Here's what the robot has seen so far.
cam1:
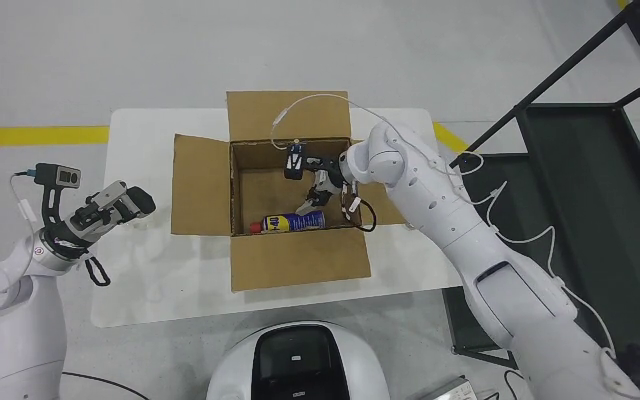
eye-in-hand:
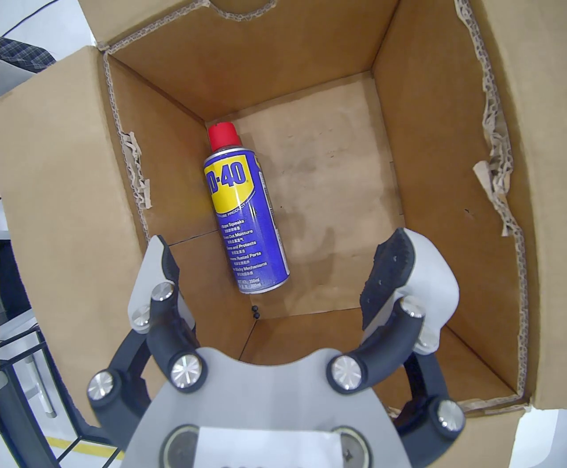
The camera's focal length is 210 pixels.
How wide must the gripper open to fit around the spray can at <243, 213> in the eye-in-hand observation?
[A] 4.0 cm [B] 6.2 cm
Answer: [B]
